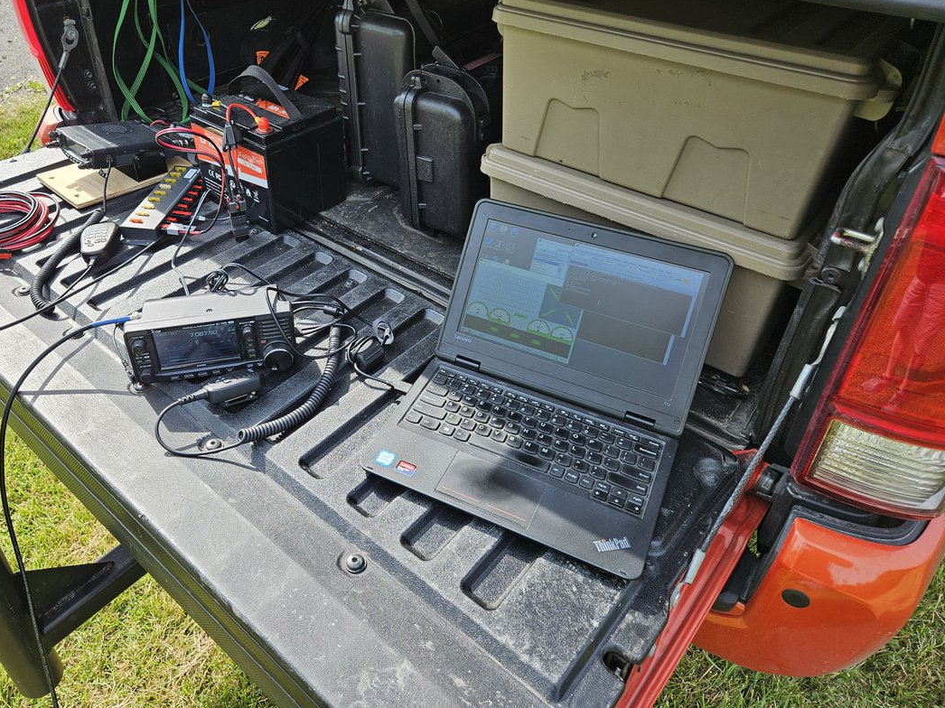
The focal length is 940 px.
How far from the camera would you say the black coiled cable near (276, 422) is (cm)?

Approx. 103.2 cm

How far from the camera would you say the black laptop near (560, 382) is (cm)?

Approx. 105.9 cm

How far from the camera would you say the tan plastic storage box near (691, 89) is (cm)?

Approx. 95.6 cm

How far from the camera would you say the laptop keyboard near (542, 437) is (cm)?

Approx. 101.6 cm

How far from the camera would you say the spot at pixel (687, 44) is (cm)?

Approx. 92.6 cm

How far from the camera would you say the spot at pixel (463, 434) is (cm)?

Approx. 102.4 cm

